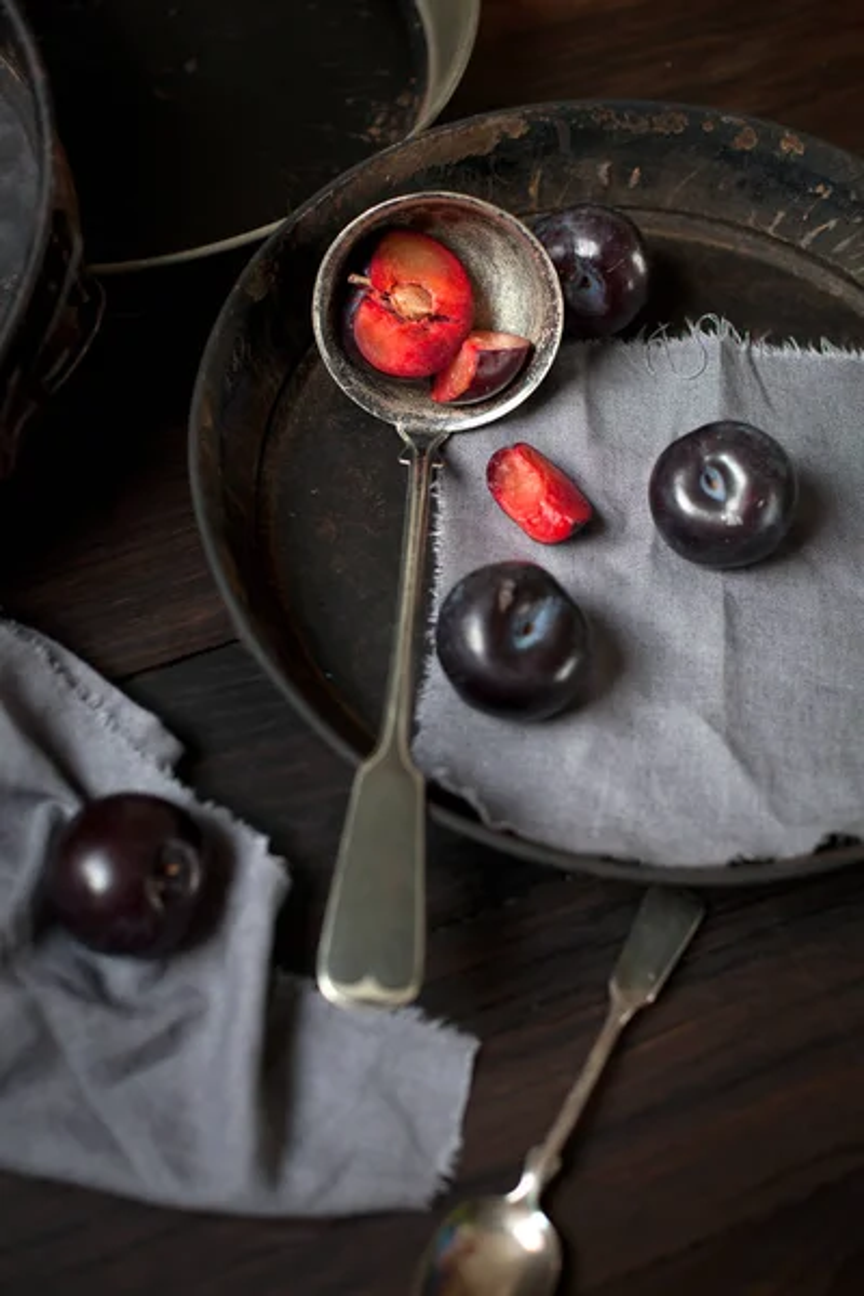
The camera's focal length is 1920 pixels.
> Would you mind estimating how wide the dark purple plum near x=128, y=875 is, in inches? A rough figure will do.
Best guess: 2in.
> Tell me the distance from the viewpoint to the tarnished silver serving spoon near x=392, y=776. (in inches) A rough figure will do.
Depth: 21in.
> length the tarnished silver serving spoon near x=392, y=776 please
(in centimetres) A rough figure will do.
Approximately 23cm.
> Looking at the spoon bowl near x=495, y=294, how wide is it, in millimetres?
The spoon bowl near x=495, y=294: about 77mm.
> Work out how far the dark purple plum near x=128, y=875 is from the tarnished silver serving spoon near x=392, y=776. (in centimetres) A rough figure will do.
Straight line: 8cm.
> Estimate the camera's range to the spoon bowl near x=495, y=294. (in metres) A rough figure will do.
About 0.62m.
